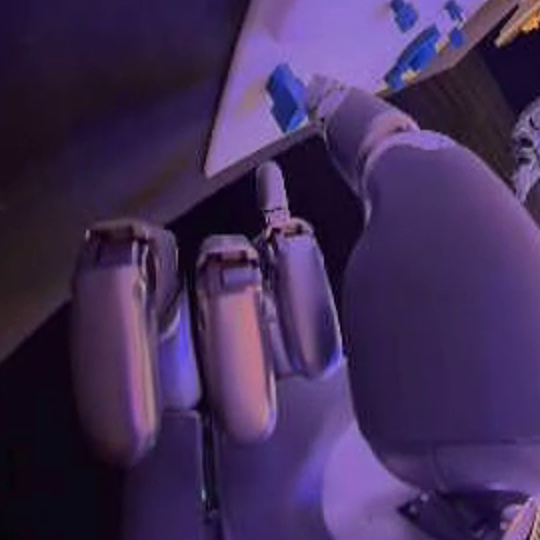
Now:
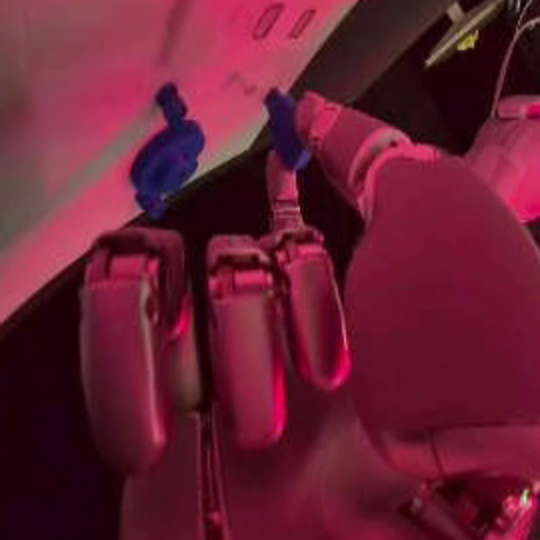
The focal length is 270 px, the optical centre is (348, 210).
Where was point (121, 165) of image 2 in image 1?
[406, 42]
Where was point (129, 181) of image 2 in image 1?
[393, 60]
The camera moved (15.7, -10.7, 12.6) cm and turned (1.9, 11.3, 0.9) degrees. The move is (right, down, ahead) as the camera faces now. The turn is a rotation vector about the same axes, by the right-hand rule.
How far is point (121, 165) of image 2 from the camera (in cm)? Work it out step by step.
Same point in image 1: (406, 42)
Lens distortion: too large to triangulate
Depth by eye ≈ 14.1 cm
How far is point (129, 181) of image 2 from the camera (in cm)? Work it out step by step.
Same point in image 1: (393, 60)
Lens distortion: too large to triangulate
Depth by eye ≈ 16.3 cm
